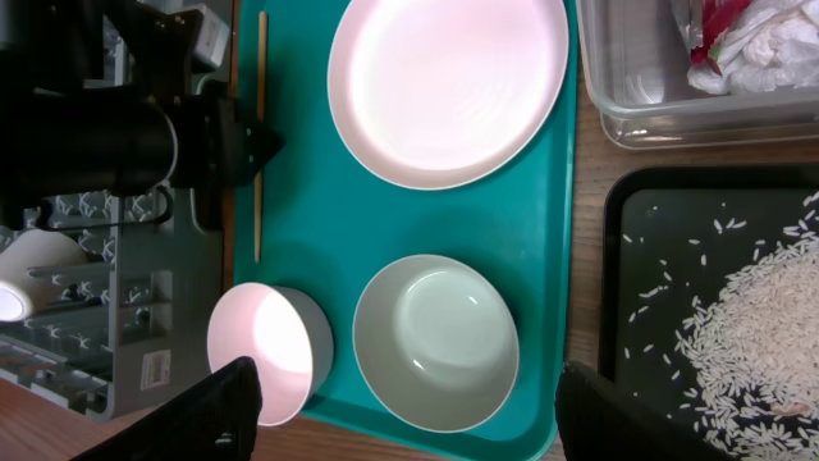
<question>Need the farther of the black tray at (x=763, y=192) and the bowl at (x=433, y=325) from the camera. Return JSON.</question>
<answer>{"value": "bowl"}</answer>
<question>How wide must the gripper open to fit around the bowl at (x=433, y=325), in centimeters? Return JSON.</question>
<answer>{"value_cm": 12.5}</answer>
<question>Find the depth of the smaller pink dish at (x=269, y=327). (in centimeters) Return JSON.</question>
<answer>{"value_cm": 38.7}</answer>
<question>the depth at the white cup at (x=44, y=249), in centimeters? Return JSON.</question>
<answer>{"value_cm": 45.7}</answer>
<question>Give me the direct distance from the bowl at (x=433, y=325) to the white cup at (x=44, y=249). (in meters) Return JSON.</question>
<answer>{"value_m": 0.448}</answer>
